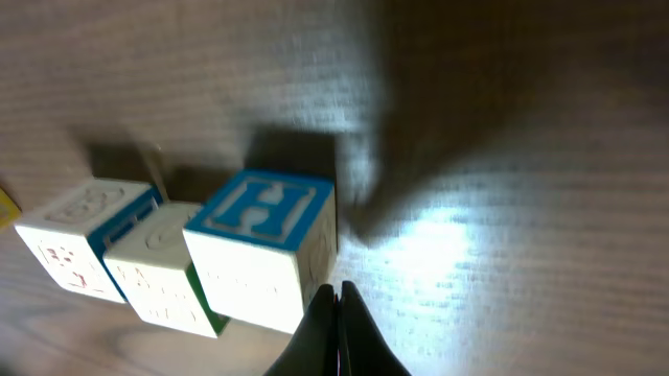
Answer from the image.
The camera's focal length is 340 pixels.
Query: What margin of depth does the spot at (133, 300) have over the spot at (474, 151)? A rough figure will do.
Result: 23 millimeters
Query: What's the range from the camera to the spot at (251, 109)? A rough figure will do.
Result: 91 millimeters
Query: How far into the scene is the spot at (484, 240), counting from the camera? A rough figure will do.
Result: 92 millimeters
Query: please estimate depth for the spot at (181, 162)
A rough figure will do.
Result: 109 millimeters
